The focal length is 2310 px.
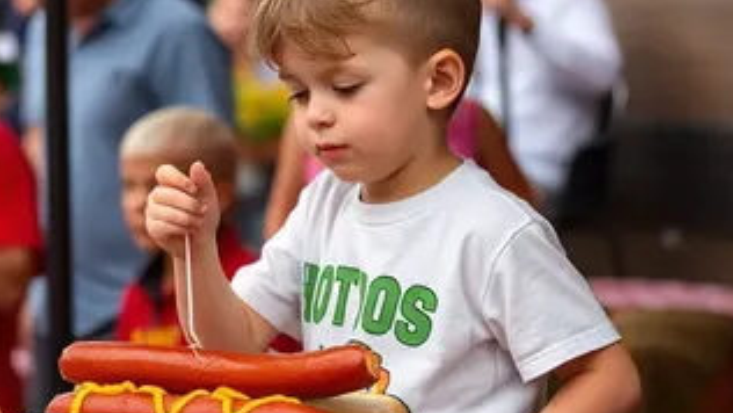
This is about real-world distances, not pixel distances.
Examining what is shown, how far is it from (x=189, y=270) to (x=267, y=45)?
303 millimetres

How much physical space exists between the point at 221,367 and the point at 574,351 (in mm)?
495

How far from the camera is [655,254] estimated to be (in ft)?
27.1

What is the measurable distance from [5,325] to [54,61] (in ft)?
1.99

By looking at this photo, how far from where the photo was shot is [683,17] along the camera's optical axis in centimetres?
819

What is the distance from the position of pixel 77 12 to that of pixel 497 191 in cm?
314

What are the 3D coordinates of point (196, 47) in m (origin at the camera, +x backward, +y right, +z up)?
(-5.91, -0.44, 0.41)

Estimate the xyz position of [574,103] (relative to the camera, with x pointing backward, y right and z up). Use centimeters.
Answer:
(-802, 72, 36)

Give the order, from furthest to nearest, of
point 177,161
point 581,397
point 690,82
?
point 690,82, point 177,161, point 581,397

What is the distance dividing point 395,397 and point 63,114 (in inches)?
96.9

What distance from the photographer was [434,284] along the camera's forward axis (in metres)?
2.91

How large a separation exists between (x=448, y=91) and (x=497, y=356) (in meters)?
0.35

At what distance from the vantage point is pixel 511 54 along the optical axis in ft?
26.3

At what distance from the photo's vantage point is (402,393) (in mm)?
2877

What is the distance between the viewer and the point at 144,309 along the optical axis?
517 cm

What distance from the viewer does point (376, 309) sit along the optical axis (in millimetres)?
2955

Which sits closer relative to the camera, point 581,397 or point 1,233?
point 581,397

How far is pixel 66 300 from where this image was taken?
16.2 feet

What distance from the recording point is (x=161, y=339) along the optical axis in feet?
14.2

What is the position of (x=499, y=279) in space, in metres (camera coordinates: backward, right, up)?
(-2.89, 0.17, -0.09)

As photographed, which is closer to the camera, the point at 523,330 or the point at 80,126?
the point at 523,330

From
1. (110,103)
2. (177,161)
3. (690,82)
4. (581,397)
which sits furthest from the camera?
(690,82)

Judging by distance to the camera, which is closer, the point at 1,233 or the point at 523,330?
the point at 523,330
